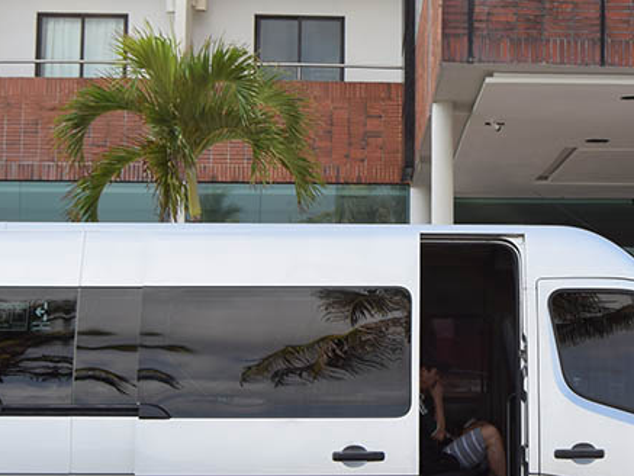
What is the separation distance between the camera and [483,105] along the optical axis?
13888mm

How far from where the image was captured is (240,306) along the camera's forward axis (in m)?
7.69

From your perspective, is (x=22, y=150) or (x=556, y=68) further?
(x=22, y=150)

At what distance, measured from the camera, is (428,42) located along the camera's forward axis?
15.2 m

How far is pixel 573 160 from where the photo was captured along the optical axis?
17879 mm

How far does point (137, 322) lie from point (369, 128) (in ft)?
45.6

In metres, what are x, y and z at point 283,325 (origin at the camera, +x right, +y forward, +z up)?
(-0.17, 7.64, -0.47)

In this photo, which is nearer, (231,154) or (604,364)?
(604,364)

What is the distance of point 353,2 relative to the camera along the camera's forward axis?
72.4ft

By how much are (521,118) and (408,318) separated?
749 cm

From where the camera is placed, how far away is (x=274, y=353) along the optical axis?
25.0 ft

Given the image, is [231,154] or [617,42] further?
[231,154]

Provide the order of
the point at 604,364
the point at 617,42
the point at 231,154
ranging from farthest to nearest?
1. the point at 231,154
2. the point at 617,42
3. the point at 604,364

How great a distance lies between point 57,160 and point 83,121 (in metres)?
6.71

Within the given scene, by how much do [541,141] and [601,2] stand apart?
4.01m

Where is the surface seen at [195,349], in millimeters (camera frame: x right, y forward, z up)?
(-639, 7645, -592)

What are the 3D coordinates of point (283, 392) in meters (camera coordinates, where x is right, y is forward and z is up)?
(-0.17, 7.57, -0.82)

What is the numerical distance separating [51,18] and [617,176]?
364 inches

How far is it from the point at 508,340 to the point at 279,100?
6528mm

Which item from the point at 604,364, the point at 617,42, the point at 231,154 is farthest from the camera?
the point at 231,154

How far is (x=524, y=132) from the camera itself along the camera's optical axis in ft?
51.7

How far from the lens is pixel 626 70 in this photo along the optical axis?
1251 cm

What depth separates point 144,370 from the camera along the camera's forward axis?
7.65 meters
